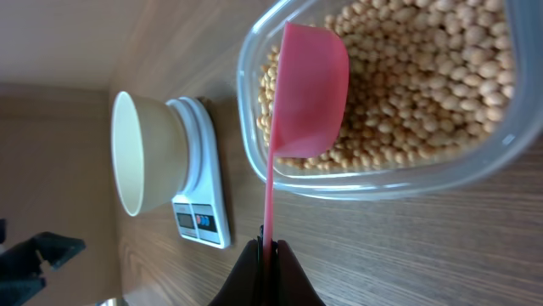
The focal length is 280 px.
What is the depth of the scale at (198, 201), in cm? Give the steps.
Real span ~ 21.3 cm
Edges: (183, 96), (204, 243)
Apparent span = sqrt((204 - 183)**2 + (243 - 96)**2) = 148 px
Depth = focal length * real span / apparent span = 280 * 21.3 / 148 = 40.3 cm
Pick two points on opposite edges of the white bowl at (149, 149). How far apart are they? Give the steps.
Real span ~ 13.8 cm
Edges: (149, 99), (149, 209)
Apparent span = 209 - 99 = 110 px
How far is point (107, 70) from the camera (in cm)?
87.8
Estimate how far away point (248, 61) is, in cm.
19.7
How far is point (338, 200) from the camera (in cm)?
22.9
